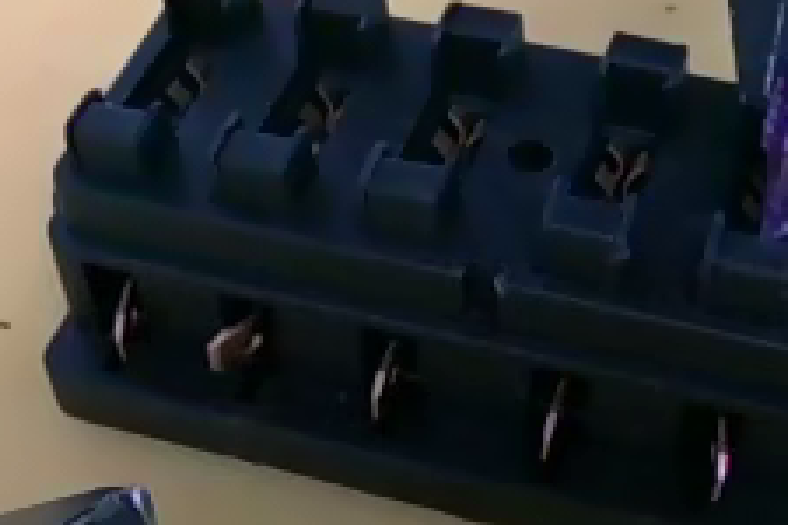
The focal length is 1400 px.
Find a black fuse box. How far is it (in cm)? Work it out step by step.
Pixel: (453, 267)
Endpoints: (496, 519), (613, 40)
Size in pixels = √((613 − 496)² + (519 − 40)²) = 493 px
Actual size ≈ 5.1 cm
Distance from the camera = focal length × actual size / size in pixels = 1400 × 5.1 / 493 = 14.5 cm
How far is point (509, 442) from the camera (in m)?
0.147
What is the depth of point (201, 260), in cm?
14.3
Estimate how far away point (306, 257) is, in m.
0.139
